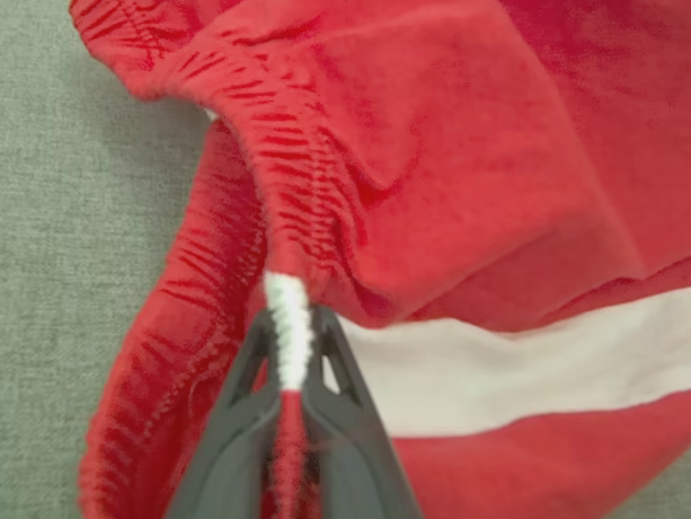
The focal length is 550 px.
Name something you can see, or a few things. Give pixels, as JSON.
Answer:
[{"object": "band", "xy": [291, 314]}]

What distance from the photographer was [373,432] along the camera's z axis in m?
0.076

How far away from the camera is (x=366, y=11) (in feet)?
0.408

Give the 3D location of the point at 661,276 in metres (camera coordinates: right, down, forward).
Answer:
(0.091, 0.005, 0.168)

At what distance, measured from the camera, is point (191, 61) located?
0.387 ft

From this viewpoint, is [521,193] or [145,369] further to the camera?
[521,193]

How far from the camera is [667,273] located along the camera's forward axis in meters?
0.169

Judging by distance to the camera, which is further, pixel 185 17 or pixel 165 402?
pixel 185 17

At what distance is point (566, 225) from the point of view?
127 mm

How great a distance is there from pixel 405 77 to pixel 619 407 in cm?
9.3

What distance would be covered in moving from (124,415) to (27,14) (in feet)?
0.508

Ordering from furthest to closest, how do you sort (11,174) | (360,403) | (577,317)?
(577,317), (11,174), (360,403)

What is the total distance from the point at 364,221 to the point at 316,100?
0.027 metres

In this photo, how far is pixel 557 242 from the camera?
131 mm

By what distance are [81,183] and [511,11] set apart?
114 mm

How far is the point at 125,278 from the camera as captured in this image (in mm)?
122

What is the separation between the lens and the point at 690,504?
0.142 metres

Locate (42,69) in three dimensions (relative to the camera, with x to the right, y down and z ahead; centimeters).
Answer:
(-9.2, -5.8, 15.9)
